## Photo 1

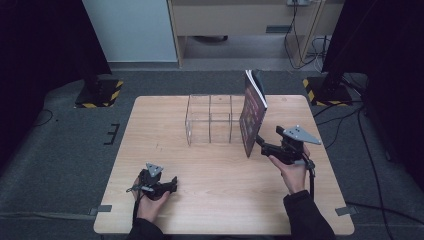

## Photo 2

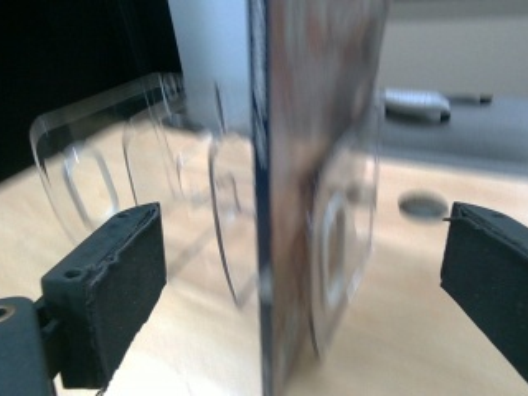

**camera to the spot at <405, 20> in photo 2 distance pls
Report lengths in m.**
Judging by eye, the spot at <405, 20> in photo 2 is 1.21 meters from the camera.

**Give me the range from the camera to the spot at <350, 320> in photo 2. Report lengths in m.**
In camera coordinates, the spot at <350, 320> in photo 2 has a depth of 0.27 meters.

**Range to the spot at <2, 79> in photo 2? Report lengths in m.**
The depth at the spot at <2, 79> in photo 2 is 1.29 meters.

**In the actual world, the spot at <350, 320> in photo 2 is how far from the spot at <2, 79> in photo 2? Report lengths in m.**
The distance from the spot at <350, 320> in photo 2 to the spot at <2, 79> in photo 2 is 1.51 meters.

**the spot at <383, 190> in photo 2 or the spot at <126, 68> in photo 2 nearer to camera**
Between the spot at <383, 190> in photo 2 and the spot at <126, 68> in photo 2, the one closer to the camera is the spot at <383, 190> in photo 2.

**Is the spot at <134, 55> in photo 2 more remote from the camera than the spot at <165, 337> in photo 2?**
Yes

